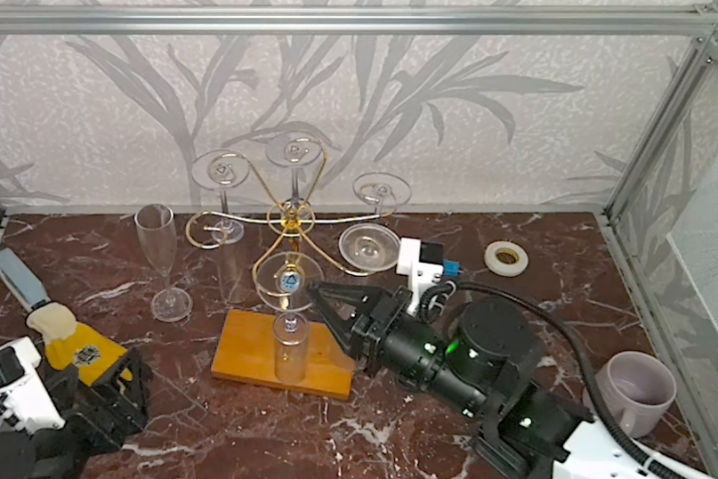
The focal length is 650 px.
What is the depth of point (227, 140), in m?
1.17
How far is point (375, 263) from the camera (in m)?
0.72
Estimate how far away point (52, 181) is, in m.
1.23
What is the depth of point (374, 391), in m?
1.00
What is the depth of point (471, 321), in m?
0.55
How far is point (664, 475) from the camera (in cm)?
49.5
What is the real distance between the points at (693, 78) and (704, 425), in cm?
54.0
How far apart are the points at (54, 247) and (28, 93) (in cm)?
27.4
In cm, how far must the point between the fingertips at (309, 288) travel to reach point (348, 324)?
6.9
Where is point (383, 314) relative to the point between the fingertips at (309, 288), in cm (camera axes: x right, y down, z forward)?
6.5, 2.3, -7.5
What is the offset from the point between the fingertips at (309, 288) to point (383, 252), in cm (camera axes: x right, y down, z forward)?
8.5, -3.8, 5.0
